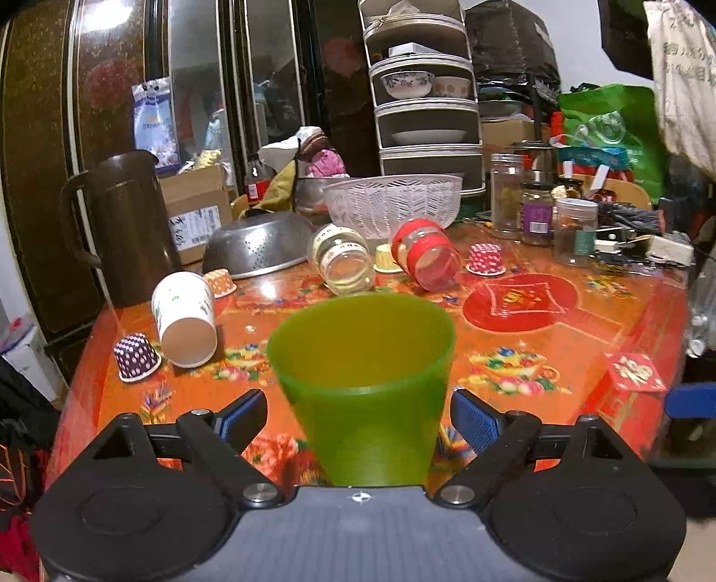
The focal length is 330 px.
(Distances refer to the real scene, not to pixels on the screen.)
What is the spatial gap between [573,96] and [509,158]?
699 millimetres

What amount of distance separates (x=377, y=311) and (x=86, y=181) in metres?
0.56

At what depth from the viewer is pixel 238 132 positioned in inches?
41.74

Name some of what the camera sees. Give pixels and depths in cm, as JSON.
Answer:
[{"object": "upright green cup", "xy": [363, 372], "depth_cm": 16.5}]

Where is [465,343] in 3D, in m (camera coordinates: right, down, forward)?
(0.090, 0.022, 0.270)

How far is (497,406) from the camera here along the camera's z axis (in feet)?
0.65

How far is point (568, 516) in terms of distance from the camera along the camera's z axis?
0.04m

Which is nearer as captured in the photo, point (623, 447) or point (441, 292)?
point (623, 447)

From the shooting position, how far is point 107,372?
0.29 metres

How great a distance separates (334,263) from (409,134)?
467mm

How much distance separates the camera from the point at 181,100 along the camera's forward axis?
86.8 cm

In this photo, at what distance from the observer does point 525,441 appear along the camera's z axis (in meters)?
0.08

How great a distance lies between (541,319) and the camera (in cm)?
28.8

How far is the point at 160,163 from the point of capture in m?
0.86

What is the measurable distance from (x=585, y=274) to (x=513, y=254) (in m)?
0.12

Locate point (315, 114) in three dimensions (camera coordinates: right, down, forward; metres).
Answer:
(-0.177, -0.837, 1.189)

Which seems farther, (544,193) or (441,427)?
(544,193)
